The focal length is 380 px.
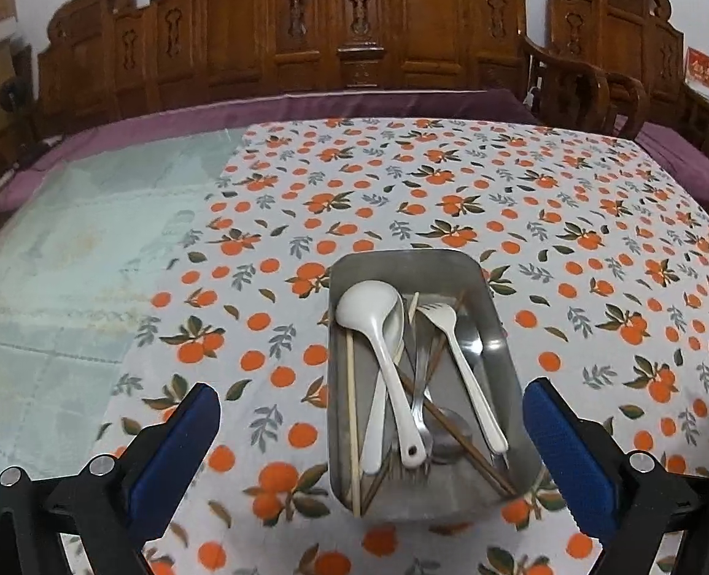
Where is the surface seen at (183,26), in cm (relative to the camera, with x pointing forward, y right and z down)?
(105.7, -65.5, -97.0)

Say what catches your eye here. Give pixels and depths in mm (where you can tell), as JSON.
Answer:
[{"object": "white spoon", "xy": [372, 308], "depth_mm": 299}, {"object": "carved wooden bench", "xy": [347, 26], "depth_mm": 1069}, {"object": "orange-print tablecloth", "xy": [587, 254], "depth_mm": 379}, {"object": "white fork", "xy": [455, 333], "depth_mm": 310}, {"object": "rectangular metal tray", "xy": [500, 352]}, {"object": "glass-topped table", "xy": [65, 260]}]

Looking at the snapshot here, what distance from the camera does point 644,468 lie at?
59 mm

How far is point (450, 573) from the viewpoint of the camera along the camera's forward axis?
180 mm

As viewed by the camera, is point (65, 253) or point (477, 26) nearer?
point (65, 253)

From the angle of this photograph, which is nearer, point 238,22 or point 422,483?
point 422,483

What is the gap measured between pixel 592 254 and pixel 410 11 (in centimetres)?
111.9

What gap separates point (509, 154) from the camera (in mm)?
558

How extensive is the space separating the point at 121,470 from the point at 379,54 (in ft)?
4.42

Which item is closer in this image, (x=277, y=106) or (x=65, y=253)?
(x=65, y=253)

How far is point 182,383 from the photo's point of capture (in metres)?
0.29

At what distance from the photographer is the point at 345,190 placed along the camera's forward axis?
0.48m

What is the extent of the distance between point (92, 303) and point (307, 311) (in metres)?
0.27

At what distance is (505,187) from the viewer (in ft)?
1.58

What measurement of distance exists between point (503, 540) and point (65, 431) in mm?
365

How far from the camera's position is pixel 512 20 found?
3.296 feet

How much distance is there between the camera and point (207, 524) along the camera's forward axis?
206 mm

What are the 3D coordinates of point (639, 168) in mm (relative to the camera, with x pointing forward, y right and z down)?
(549, 549, -228)
